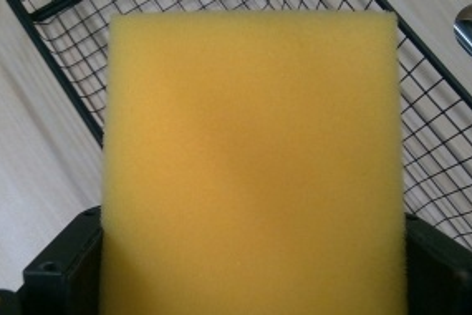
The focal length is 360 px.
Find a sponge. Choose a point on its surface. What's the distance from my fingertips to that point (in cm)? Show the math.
Where the fingertips would meet: pixel (236, 219), depth ≈ 11.2 cm
Sponge: pixel (255, 199), depth ≈ 7.7 cm
Ahead = object depth - fingertip depth = 7.7 - 11.2 = -3.5 cm
Right of the fingertips ≈ 0.1 cm
Down from the fingertips ≈ -0.6 cm
Total distance = √(ahead² + right² + down²) = √((-3.5)² + 0.1² + (-0.6)²) = 3.6 cm
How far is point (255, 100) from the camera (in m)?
0.078
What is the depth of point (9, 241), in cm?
21.8
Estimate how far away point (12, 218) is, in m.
0.221
